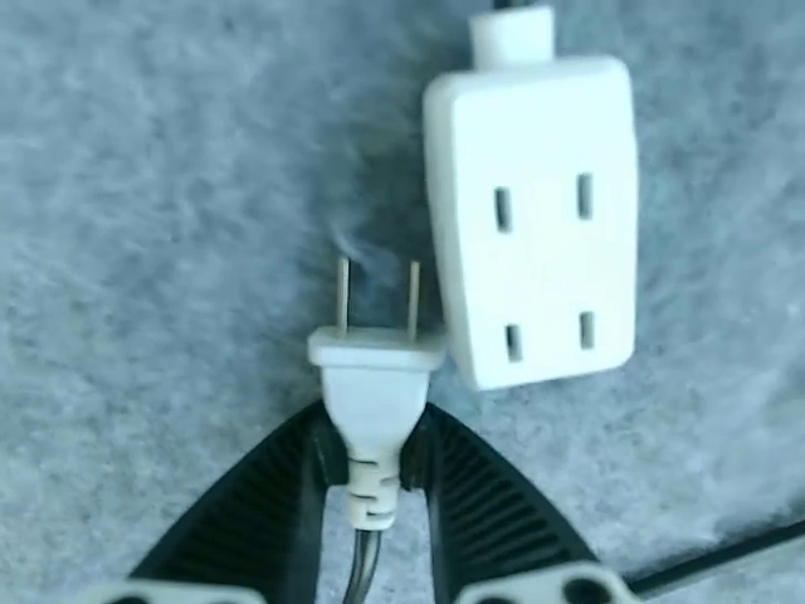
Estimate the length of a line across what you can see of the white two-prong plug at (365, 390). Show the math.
True span ≈ 1.9 cm
Edge pixels: (321, 377), (424, 408)
Apparent span = √((424 - 321)² + (408 - 377)²) = 108 px
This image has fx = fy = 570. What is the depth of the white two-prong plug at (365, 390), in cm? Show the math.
Distance = focal length · true span / apparent span = 570 · 1.9 / 108 = 10.0 cm
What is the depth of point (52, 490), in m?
0.120
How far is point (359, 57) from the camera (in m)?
0.087
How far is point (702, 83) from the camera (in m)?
0.090
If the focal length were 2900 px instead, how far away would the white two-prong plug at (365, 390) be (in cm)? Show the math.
Distance = focal length · true span / apparent span = 2900 · 1.9 / 108 = 51.0 cm
